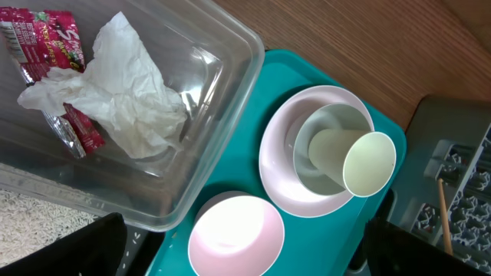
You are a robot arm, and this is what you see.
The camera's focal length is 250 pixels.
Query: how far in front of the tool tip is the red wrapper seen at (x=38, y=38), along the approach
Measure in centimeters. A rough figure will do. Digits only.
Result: 16
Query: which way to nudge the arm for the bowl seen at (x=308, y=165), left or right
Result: right
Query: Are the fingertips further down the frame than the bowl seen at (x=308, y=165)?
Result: yes
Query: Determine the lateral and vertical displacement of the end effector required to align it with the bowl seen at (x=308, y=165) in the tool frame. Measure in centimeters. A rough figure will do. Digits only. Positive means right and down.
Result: 9, 12
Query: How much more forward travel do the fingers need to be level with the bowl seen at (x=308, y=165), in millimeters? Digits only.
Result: 229
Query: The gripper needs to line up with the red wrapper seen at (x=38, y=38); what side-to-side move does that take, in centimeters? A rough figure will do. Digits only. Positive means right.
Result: -18
